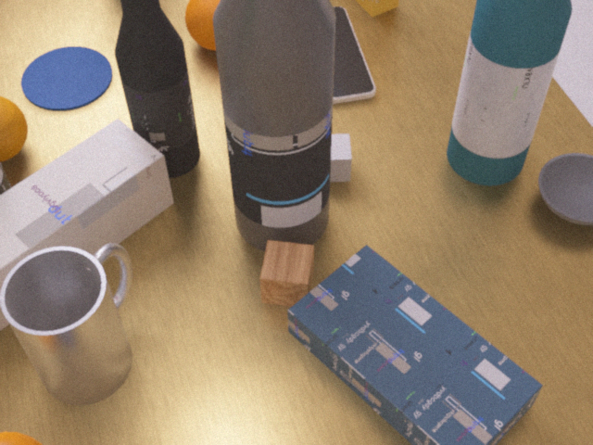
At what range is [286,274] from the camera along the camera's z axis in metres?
0.693

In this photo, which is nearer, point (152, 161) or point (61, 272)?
point (61, 272)

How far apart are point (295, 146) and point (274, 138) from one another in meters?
0.020

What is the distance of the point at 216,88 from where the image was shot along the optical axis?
884 mm

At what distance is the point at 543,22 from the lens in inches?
25.50

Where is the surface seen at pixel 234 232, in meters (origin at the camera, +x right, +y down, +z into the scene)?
(-0.057, 0.009, 0.770)

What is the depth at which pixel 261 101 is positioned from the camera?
0.602 m

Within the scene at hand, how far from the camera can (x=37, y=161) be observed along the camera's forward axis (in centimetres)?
82.5

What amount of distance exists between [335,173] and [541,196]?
19.7 centimetres

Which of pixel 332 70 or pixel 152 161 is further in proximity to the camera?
pixel 152 161

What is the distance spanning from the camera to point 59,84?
2.902 ft

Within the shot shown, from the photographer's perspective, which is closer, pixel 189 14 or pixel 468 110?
pixel 468 110

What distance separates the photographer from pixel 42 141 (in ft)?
2.760

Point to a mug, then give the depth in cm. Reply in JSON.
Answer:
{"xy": [60, 301], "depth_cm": 67.1}

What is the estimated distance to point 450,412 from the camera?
0.621 m

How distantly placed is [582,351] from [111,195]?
0.418m

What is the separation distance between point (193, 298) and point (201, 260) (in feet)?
0.129

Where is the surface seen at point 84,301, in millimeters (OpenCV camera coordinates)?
(-173, 65, 678)

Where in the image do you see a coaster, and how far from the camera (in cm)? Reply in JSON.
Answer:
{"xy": [67, 78], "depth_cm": 89.0}
